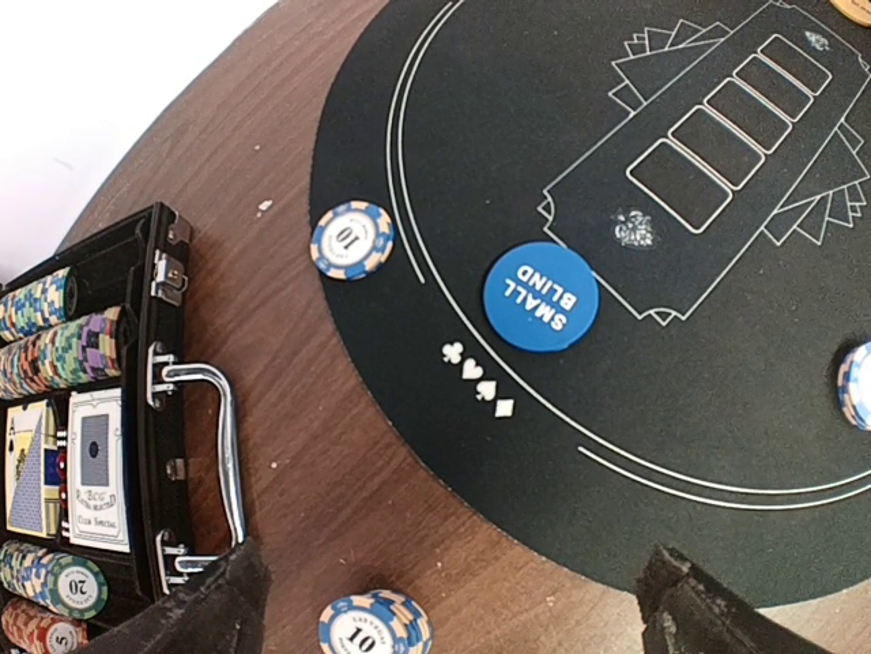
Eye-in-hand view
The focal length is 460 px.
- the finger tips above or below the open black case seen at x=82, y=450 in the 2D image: below
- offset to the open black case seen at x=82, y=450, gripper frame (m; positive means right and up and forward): -0.21, -0.05, 0.09
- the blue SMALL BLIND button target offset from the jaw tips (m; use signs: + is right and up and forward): 0.04, 0.03, 0.12
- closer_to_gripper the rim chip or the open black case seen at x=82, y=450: rim chip
